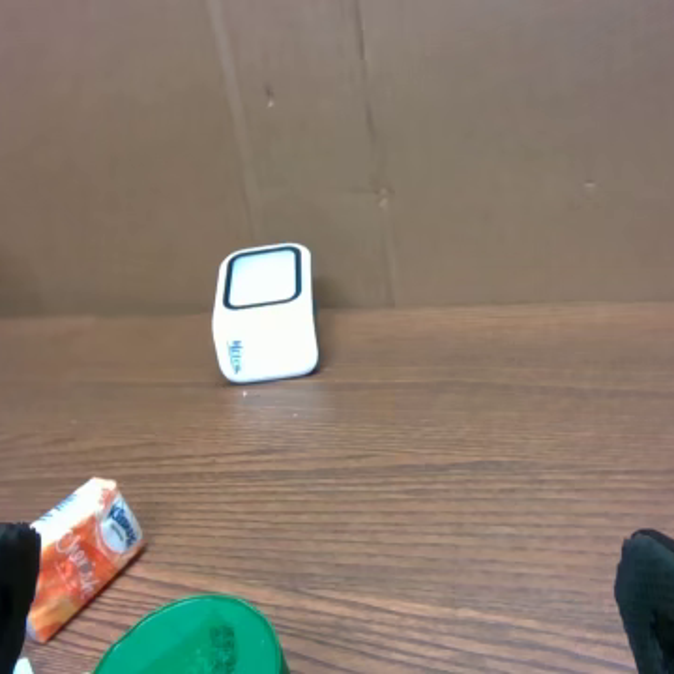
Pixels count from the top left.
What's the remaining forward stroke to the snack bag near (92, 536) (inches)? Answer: 7.3
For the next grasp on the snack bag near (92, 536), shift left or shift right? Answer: left
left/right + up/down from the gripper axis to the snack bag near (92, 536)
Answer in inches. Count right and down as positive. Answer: [-5.2, 6.7]
